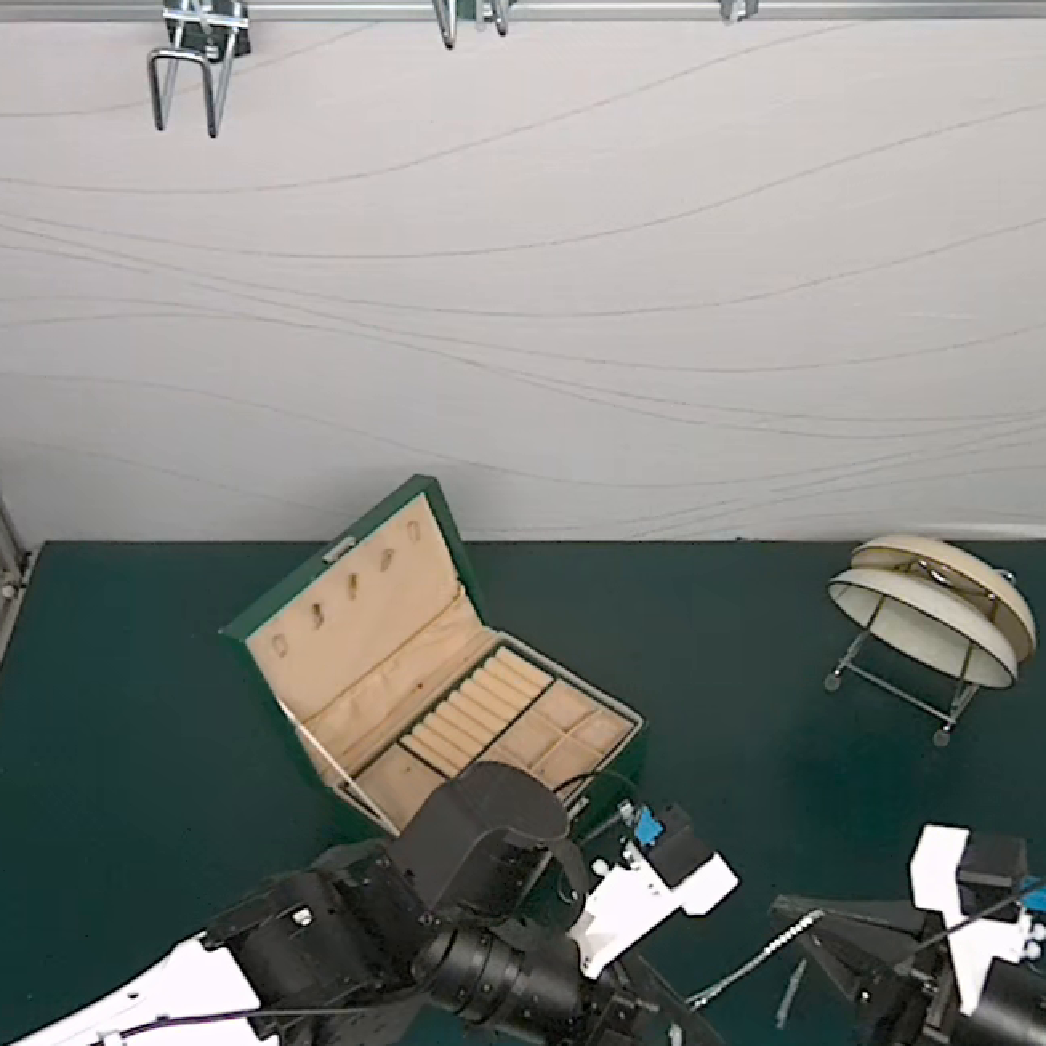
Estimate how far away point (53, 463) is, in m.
1.175
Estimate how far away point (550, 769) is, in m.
1.010
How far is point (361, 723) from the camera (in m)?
1.020
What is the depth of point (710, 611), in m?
1.094
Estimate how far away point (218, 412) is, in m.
1.142
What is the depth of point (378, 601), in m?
1.000
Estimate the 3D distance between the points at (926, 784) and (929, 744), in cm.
3.8
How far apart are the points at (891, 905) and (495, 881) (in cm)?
22.3
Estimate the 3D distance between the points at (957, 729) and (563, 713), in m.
0.360
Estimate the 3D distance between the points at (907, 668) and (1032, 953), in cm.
56.4
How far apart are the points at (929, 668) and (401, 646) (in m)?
0.496
